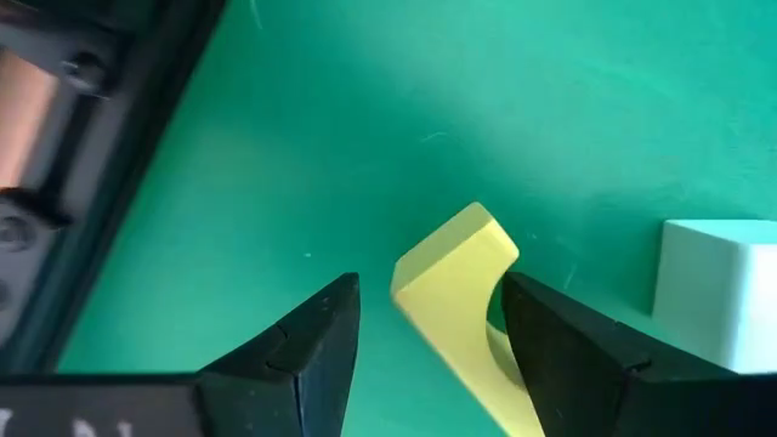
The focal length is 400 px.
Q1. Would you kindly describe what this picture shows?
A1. Two black gripper fingers are positioned around a yellow block with a curved cutout on a green surface, with a pale block at the right and a dark frame at the left.

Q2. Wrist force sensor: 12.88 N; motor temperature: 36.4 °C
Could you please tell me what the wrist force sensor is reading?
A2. The wrist force sensor is reading 12.88 N.

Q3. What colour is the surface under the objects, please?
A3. Green

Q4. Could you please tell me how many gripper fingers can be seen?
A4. Two gripper fingers

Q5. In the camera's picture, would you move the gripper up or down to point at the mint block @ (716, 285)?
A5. Up

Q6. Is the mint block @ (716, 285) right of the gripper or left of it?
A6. Right

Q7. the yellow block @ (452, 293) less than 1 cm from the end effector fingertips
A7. No

